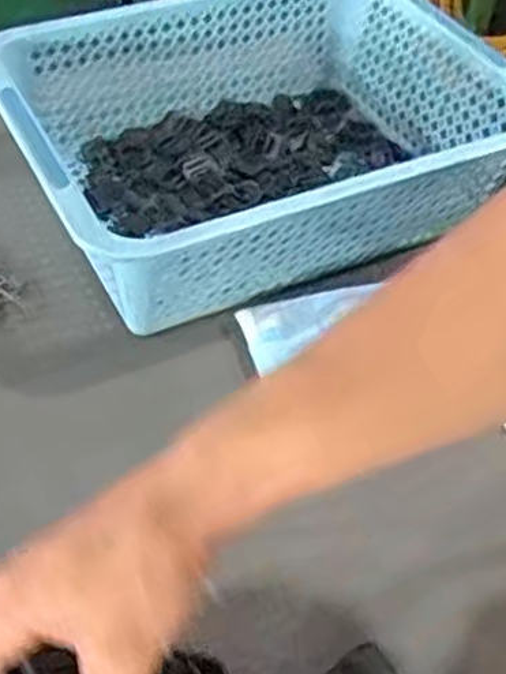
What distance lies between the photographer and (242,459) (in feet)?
0.970

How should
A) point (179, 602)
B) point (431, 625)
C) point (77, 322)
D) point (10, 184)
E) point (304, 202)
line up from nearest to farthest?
point (179, 602)
point (431, 625)
point (304, 202)
point (77, 322)
point (10, 184)

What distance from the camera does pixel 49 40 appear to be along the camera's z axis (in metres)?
0.697

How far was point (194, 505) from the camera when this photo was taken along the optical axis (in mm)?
290

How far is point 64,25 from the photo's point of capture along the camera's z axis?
697 mm

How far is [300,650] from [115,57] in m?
0.513

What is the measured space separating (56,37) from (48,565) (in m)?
0.533

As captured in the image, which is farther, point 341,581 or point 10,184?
point 10,184

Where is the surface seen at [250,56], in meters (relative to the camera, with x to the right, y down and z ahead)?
(-0.003, -0.270, 0.821)

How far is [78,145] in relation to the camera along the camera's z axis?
30.32 inches

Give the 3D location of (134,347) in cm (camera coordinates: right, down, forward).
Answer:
(-8.7, 0.7, 62.6)

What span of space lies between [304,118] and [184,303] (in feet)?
0.977

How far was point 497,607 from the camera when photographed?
0.518 meters

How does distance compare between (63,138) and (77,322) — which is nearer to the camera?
(77,322)

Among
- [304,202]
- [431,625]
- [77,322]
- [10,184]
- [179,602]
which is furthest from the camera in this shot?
[10,184]

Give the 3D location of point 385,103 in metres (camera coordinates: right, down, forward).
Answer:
(0.124, -0.222, 0.821)

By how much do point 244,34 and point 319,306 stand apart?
1.047 feet

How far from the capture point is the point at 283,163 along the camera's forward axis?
30.85 inches

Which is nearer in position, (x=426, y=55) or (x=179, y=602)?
(x=179, y=602)

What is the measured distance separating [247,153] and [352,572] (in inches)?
16.04

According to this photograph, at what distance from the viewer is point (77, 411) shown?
0.586m

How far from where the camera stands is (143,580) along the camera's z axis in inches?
11.02

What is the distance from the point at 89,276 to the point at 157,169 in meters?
0.141
